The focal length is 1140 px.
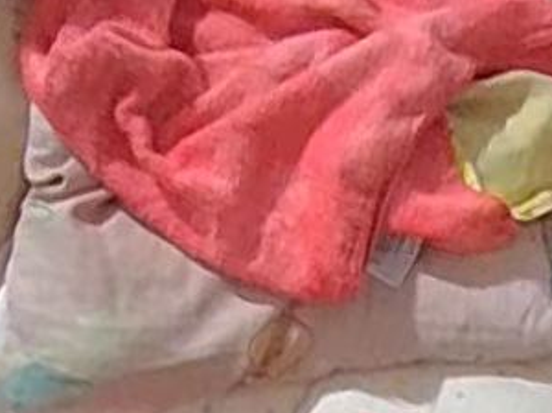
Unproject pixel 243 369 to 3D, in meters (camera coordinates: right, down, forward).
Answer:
(-0.017, 0.088, 0.621)

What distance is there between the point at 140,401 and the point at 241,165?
0.457ft

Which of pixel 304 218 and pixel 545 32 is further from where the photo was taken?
pixel 545 32

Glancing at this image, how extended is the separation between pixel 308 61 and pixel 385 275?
126 mm

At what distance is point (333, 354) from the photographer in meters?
0.629

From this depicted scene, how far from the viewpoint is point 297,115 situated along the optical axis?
0.618 m

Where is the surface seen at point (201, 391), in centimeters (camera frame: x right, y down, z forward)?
(-4.1, 10.1, 62.4)

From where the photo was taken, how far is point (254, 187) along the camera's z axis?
2.002 ft

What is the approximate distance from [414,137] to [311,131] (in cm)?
5.6

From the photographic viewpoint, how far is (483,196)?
0.616 m

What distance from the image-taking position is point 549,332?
2.062 feet

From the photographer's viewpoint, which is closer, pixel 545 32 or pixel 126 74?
pixel 126 74

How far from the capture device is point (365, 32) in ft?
2.131

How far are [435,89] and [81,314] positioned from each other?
0.743 feet

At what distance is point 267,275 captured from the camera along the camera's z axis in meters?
0.611

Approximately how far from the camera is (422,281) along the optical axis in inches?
24.64

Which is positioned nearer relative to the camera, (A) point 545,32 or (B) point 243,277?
(B) point 243,277

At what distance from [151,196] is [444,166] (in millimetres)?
162

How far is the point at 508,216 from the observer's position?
0.624 meters

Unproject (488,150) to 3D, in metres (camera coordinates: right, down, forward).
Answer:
(0.120, -0.032, 0.644)
